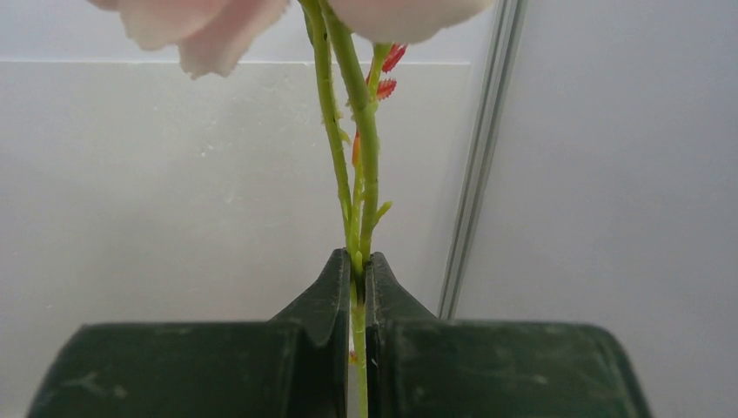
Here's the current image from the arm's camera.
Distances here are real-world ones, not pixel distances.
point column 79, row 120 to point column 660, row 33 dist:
66.8 cm
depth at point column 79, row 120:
46.1 cm
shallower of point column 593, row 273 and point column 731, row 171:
Point column 731, row 171
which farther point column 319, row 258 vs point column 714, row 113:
Point column 319, row 258
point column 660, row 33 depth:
38.6 cm
